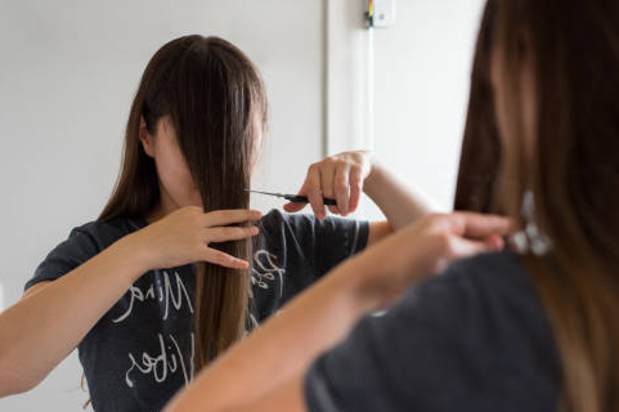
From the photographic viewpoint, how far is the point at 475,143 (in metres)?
0.44

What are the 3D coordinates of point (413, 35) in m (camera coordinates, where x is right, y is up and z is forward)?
(0.18, 0.30, 1.15)

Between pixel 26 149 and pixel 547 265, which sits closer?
pixel 547 265

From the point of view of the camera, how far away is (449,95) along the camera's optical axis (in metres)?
1.18

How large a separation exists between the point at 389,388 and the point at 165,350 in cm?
52

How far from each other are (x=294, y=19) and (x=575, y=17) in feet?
2.76

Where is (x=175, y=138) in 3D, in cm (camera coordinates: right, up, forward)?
(-15, 8, 74)

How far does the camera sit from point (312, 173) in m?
0.71

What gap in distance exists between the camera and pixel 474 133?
43 centimetres

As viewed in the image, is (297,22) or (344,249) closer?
(344,249)

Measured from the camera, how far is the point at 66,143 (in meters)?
0.96

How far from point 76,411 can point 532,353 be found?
2.68ft

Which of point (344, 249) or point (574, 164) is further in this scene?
point (344, 249)

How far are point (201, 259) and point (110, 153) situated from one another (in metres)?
0.40

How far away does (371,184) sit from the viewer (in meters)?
0.81

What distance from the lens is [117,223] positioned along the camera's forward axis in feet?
2.56

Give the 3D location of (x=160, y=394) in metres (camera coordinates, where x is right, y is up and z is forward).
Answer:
(-0.16, -0.21, 0.71)

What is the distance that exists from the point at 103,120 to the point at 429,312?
82cm

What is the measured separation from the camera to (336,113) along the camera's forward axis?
1.11 metres

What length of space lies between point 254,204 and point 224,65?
0.87ft

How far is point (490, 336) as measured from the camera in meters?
0.24

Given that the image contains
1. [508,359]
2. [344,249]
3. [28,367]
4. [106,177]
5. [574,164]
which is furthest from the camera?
[106,177]

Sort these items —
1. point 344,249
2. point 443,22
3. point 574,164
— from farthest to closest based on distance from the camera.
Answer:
point 443,22 > point 344,249 > point 574,164
